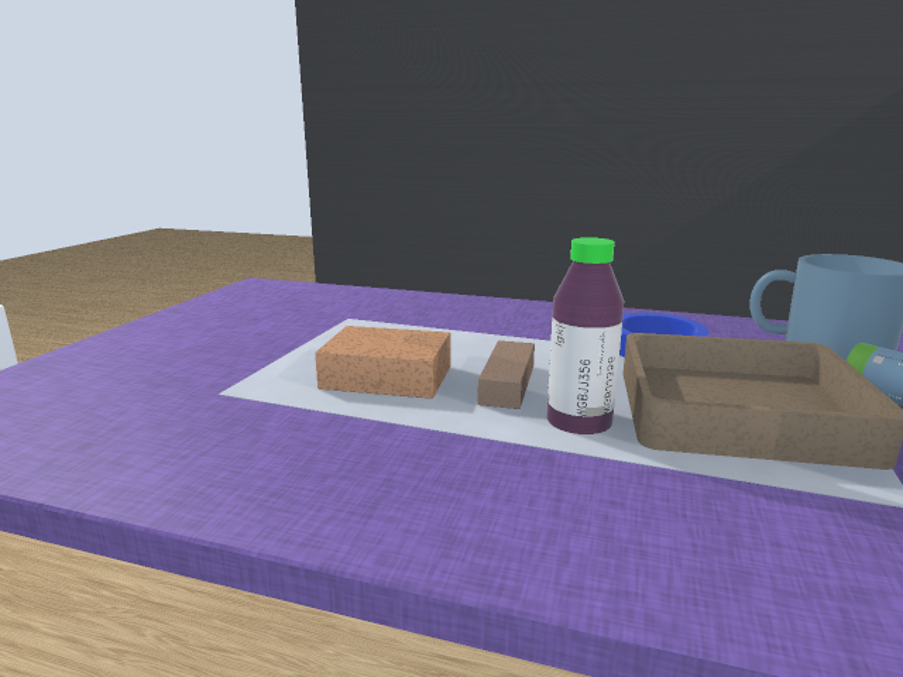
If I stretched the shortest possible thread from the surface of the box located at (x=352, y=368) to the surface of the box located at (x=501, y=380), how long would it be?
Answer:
0.039 m.
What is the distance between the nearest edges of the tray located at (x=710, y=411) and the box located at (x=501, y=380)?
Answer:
0.083 m.
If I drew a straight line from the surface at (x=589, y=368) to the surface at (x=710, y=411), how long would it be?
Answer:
0.086 m.
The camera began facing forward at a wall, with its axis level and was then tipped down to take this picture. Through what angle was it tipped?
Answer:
19°.
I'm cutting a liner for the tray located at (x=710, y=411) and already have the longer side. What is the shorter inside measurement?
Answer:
0.143 m.
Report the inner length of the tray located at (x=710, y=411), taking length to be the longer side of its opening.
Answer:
0.160 m.
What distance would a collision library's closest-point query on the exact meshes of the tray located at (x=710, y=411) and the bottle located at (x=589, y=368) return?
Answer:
0.016 m.
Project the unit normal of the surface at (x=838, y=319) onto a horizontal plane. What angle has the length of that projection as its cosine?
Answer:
1°.
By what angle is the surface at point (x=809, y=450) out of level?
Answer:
90°.
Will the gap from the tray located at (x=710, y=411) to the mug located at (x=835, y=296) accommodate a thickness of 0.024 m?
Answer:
Yep.
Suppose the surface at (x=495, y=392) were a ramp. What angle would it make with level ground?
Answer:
90°.
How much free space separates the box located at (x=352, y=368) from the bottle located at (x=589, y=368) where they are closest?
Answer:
0.097 m.
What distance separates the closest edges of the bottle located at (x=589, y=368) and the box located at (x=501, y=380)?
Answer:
0.023 m.
